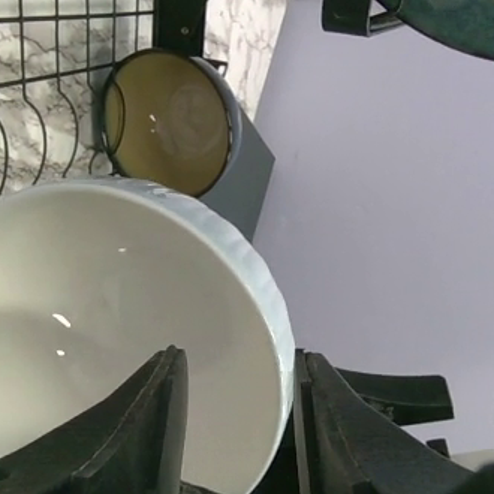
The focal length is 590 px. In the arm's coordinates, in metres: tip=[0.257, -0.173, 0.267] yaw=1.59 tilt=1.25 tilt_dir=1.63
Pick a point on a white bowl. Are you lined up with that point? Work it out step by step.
White bowl: pixel (74, 280)
Spot straight below the gripper: left of the image
Gap right in the image ≈ 0.022 m
Gap up in the image ≈ -0.012 m
Image right, in the arm's axes = (cos(yaw), sin(yaw)) = (cos(1.59), sin(1.59)) = (-0.019, 1.000)
Image up, in the arm's axes = (-sin(yaw), cos(yaw)) = (-1.000, -0.019)
Move = gap right · image right + gap up · image up = 0.022 · (-0.019, 1.000) + (-0.012) · (-1.000, -0.019) = (0.012, 0.022) m
Target = tip + move = (0.257, -0.173) + (0.012, 0.022) = (0.269, -0.151) m
Distance to move = √(0.012² + 0.022²) = 0.025 m
Lined up (within 0.02 m)? 0.025 ≥ 0.02, so no
